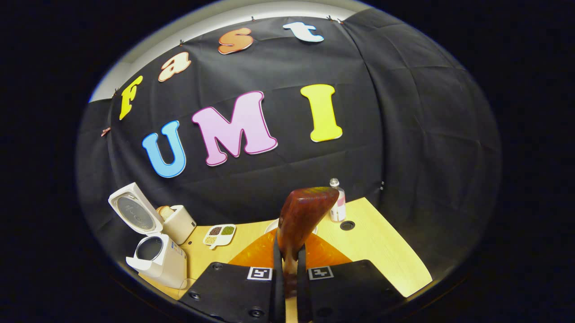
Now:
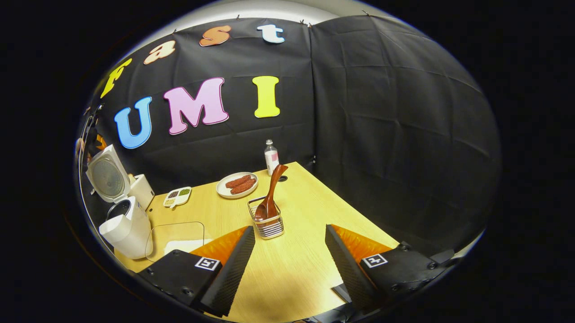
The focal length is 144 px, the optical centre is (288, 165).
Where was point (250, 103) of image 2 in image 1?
[303, 123]
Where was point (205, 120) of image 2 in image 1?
[247, 149]
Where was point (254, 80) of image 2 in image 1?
[303, 91]
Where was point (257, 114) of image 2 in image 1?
[313, 137]
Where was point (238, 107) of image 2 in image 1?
[288, 129]
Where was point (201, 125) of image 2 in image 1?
[245, 155]
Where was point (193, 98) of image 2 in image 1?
[228, 120]
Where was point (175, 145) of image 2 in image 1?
[216, 177]
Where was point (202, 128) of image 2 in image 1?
[246, 159]
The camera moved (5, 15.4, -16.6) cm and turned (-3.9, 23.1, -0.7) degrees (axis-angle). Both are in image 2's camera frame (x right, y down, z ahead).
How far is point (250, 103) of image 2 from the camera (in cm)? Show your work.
Same point in image 1: (303, 123)
Lens distortion: too large to triangulate
Depth ~ 76.7 cm
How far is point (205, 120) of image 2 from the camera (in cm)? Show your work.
Same point in image 1: (247, 149)
Lens distortion: too large to triangulate
Depth ~ 67.0 cm
